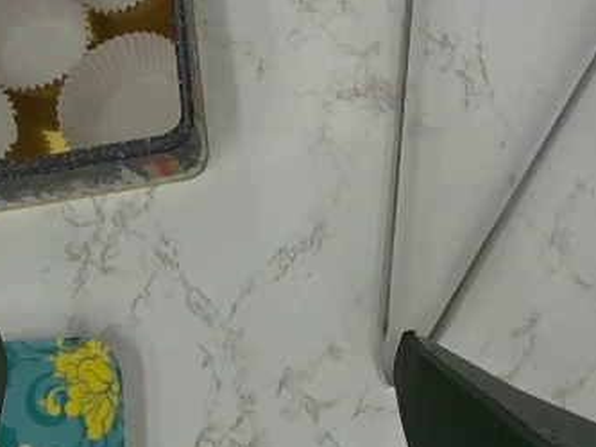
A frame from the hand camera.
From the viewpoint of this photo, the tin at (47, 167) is 33.6cm away.
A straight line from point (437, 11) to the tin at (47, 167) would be 22.6cm long.
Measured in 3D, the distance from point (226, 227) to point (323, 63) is 10.7cm.
